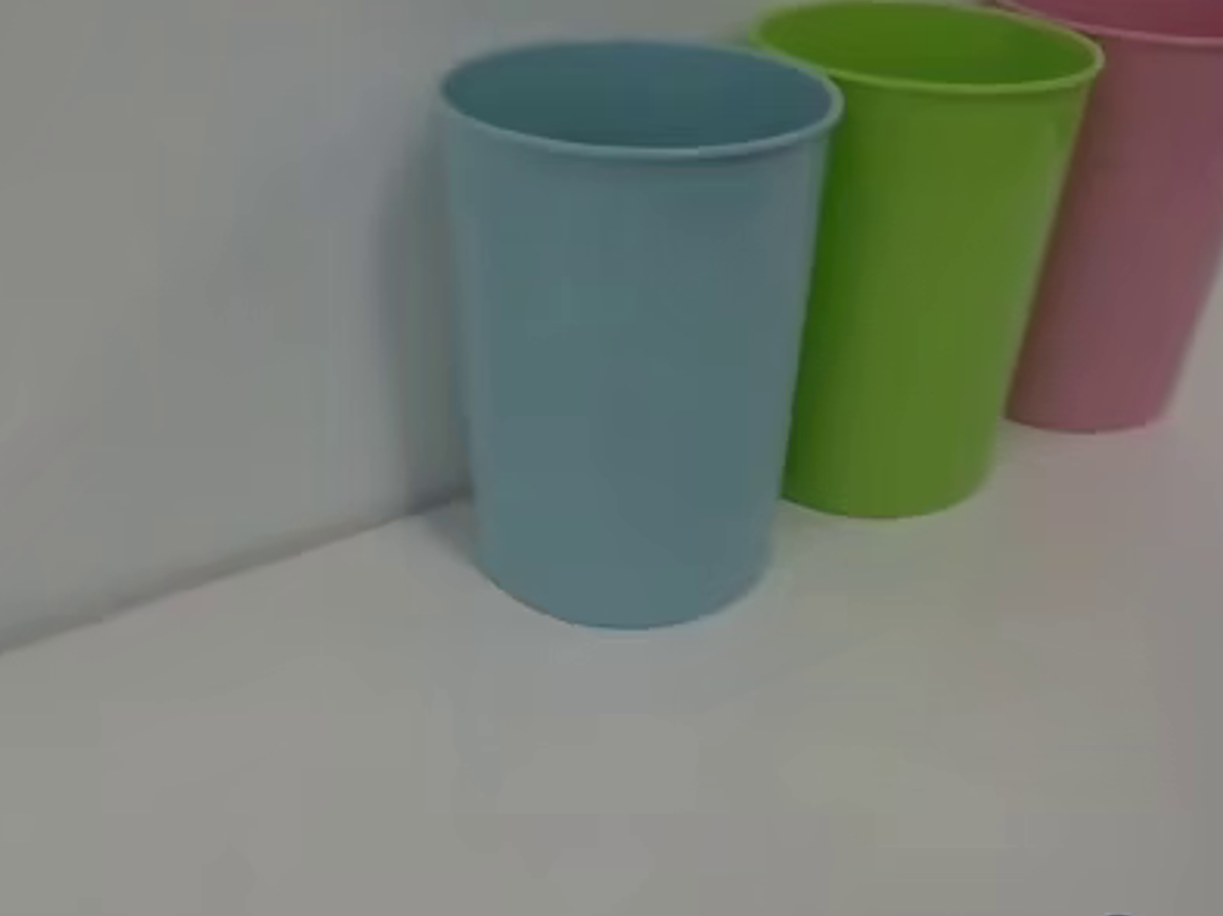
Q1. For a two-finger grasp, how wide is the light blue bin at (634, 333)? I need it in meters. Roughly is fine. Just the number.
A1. 0.15

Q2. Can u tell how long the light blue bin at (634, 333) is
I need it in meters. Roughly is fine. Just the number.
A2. 0.26

